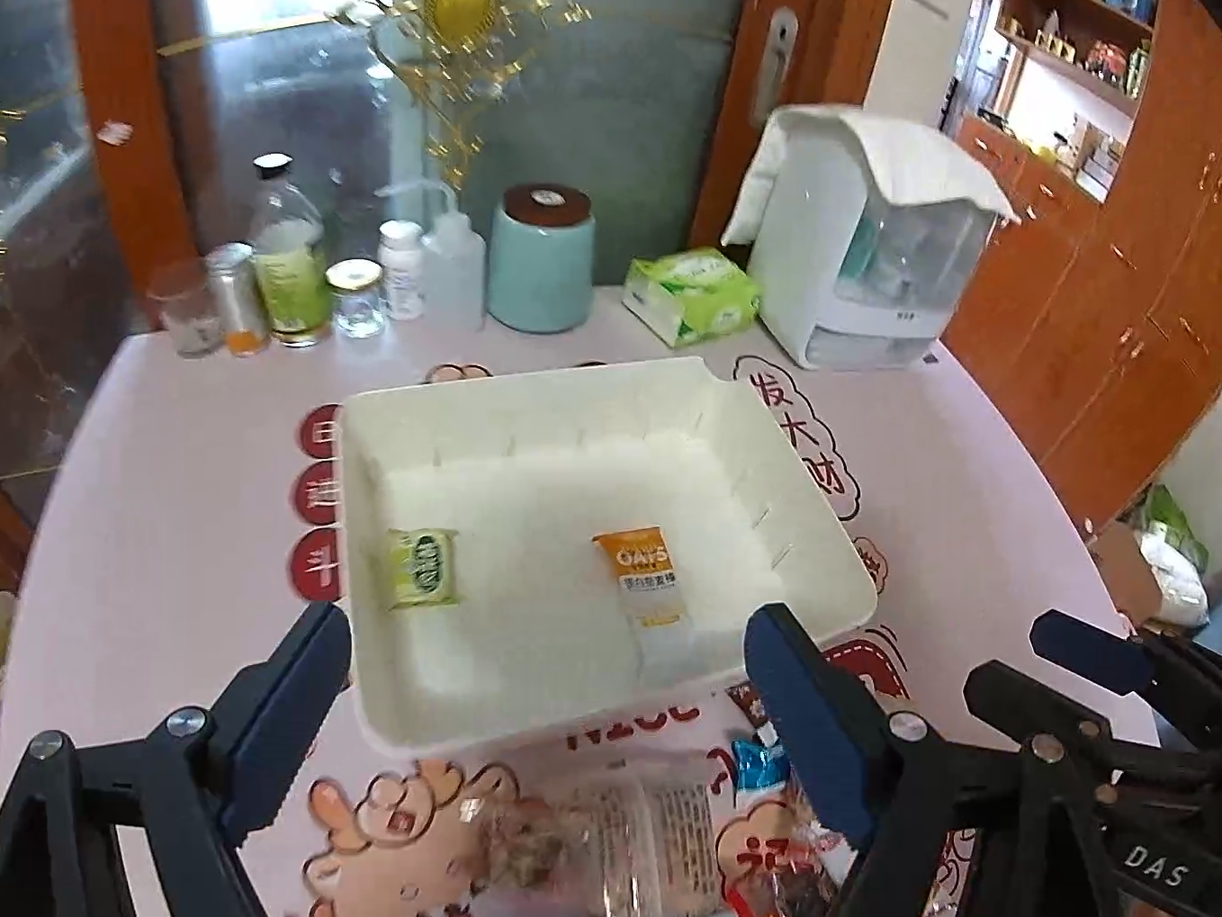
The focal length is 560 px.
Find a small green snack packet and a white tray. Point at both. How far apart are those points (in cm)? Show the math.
Small green snack packet: at (424, 568), depth ≈ 36.8 cm
White tray: at (815, 536), depth ≈ 35.5 cm
Offset in the image plane ≈ 27.4 cm
Depth offset = 36.8 − 35.5 = 1.3 cm
Total distance = √(offset in the image plane² + depth offset²) = √(27.4² + 1.3²) = 27.4 cm
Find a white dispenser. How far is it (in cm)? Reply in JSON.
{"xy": [869, 248], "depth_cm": 46.9}
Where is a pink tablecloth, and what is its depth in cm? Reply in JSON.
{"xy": [140, 482], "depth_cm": 40.7}
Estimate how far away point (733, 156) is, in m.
0.557
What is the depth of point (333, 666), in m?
0.101
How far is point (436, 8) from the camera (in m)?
0.382
